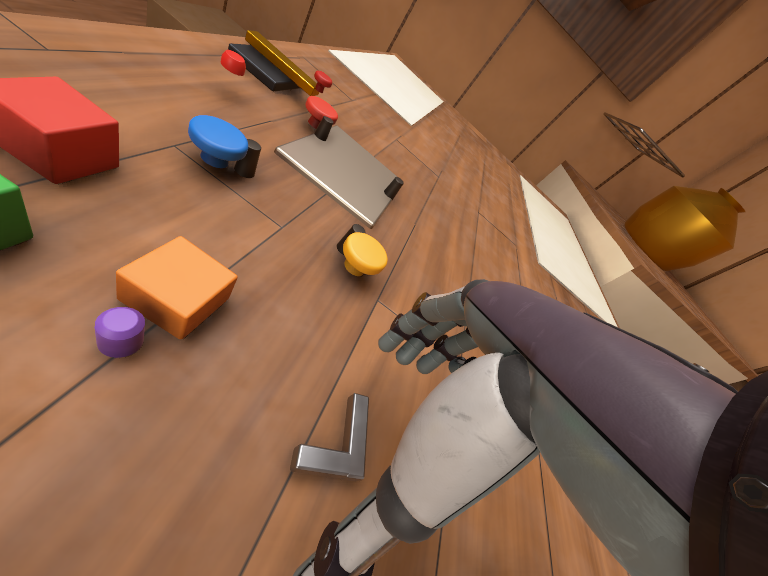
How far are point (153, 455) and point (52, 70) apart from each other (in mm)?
323

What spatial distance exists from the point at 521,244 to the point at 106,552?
0.778 meters

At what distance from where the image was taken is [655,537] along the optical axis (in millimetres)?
45

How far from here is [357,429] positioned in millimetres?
207

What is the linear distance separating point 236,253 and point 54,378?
0.428 ft

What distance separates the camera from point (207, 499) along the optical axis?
0.153 m

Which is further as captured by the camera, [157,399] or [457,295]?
[157,399]

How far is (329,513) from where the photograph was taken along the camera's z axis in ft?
0.590

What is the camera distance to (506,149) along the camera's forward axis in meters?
1.929

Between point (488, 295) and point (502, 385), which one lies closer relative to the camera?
point (502, 385)

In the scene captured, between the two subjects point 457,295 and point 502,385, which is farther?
point 457,295

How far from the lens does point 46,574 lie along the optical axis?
115 millimetres

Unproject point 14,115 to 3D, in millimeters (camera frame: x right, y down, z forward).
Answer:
(-212, -99, 169)

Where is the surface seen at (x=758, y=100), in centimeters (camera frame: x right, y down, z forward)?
(189.1, -94.7, 148.6)

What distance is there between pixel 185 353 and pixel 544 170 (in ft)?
7.425

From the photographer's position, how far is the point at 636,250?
1.052m

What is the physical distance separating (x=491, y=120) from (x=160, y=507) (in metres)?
2.220

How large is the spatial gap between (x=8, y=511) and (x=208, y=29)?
6.933 ft

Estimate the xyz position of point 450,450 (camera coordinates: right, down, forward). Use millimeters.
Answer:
(18, 43, 78)

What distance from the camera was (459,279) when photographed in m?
0.440

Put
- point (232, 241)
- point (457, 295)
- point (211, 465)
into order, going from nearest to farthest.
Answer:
point (457, 295) < point (211, 465) < point (232, 241)

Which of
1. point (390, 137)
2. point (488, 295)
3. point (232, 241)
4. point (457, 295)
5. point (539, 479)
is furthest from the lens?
point (390, 137)

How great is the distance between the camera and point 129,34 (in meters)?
0.325
